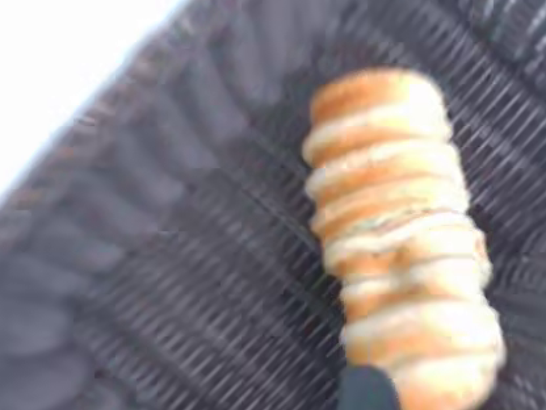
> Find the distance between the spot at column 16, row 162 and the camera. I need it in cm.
approx. 39.9 cm
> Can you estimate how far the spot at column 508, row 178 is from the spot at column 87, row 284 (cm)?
approx. 21.4 cm
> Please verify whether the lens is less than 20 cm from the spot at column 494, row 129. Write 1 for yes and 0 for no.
0
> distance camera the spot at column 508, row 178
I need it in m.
approx. 0.404 m
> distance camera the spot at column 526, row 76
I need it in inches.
approx. 16.1 in
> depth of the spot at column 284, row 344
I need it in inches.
approx. 15.3 in
